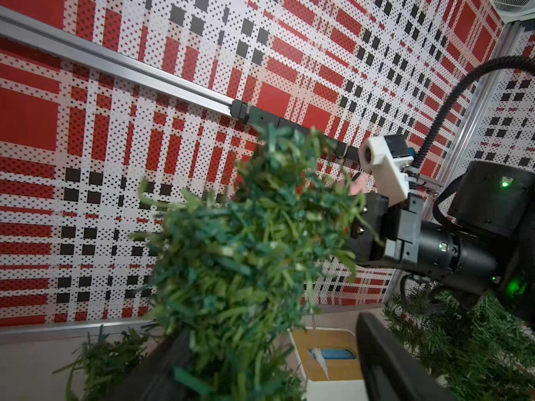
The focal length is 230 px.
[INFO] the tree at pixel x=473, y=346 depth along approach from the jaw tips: 15.8 centimeters
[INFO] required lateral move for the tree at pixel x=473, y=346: Right
